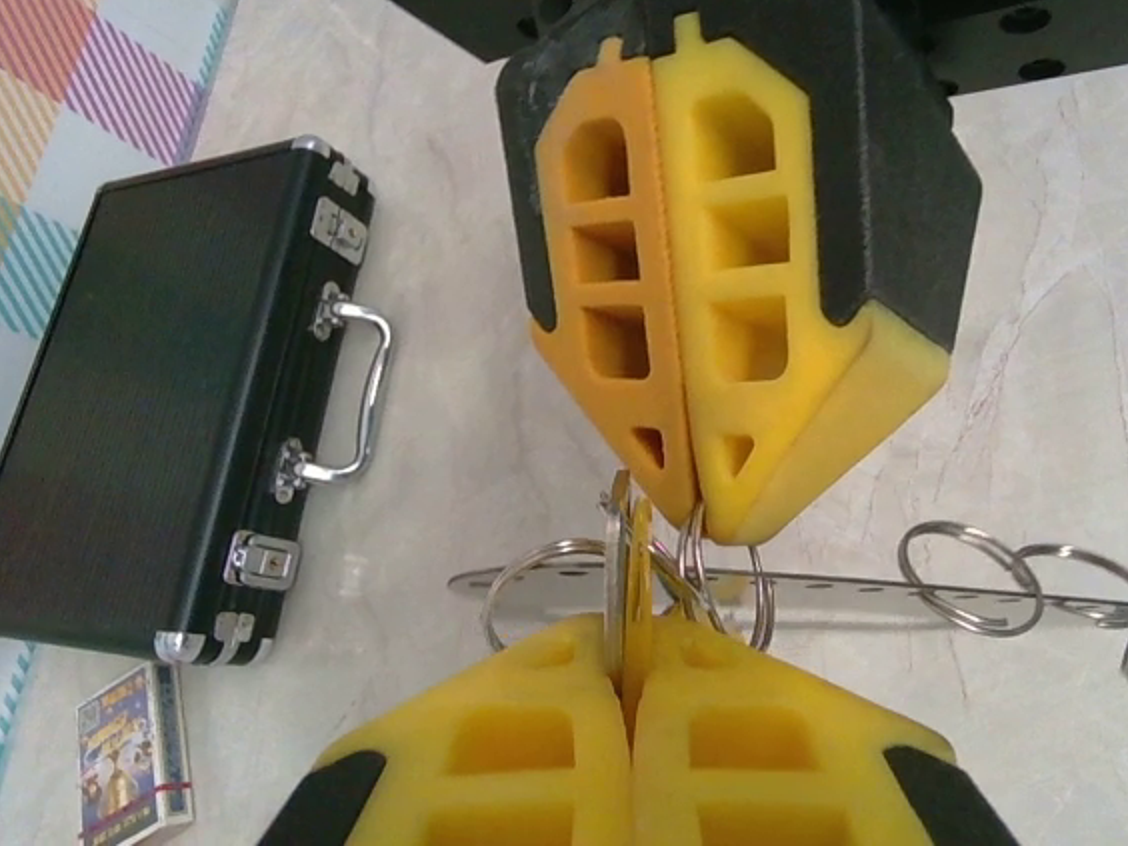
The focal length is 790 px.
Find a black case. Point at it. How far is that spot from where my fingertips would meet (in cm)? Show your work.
Where the fingertips would meet: at (631, 665), depth ≈ 9.3 cm
Black case: at (171, 411), depth ≈ 42.5 cm
Ahead = object depth - fingertip depth = 42.5 - 9.3 = 33.2 cm
Right of the fingertips ≈ -24.8 cm
Down from the fingertips ≈ -1.2 cm
Straight-line distance = √(ahead² + right² + down²) = √(33.2² + (-24.8)² + (-1.2)²) = 41.5 cm
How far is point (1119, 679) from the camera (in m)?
0.270
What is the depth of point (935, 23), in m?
0.115
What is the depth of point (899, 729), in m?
0.066
